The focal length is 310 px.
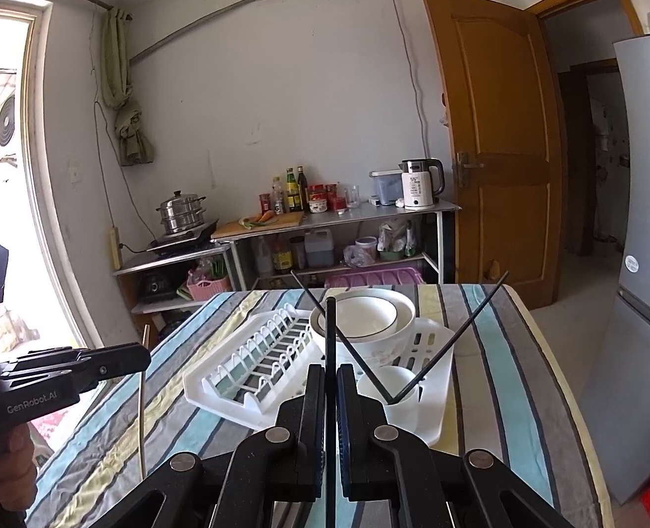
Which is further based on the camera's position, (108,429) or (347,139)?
(347,139)

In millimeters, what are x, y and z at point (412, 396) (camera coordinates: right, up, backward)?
(89, -131, -277)

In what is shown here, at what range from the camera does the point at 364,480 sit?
0.200ft

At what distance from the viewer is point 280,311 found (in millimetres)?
595

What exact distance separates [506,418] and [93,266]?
1.732 metres

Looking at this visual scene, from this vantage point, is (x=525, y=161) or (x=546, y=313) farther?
(x=546, y=313)

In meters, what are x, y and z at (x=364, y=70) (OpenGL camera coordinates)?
(0.228, 1.162, -1.541)

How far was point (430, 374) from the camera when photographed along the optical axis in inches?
15.02

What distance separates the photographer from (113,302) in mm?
1378

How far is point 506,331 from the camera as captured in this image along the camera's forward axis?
1.473 feet

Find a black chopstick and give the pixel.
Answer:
(330,440)

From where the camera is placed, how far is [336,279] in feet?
5.744

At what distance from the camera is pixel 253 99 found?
1.607 meters

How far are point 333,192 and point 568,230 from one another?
8.148ft

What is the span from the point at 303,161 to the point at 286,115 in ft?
0.992

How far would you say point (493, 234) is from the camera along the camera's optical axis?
4.892ft

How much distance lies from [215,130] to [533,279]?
84.96 inches

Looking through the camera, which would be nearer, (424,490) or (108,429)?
(424,490)
